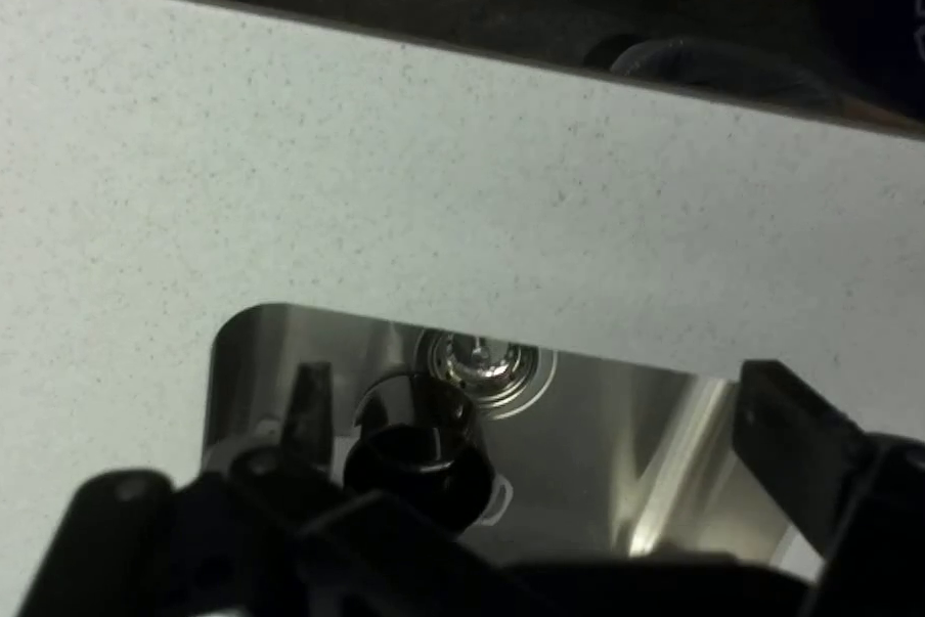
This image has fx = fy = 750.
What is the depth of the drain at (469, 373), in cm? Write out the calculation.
Real size ≈ 10.8 cm
Edges: (416, 363), (544, 388)
Size in the image = √((544 − 416)² + (388 − 363)²) = 130 px
Depth = focal length × real size / size in the image = 750 × 10.8 / 130 = 62.3 cm
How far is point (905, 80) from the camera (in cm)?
91.4
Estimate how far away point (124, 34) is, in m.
0.364
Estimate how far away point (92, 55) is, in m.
0.369
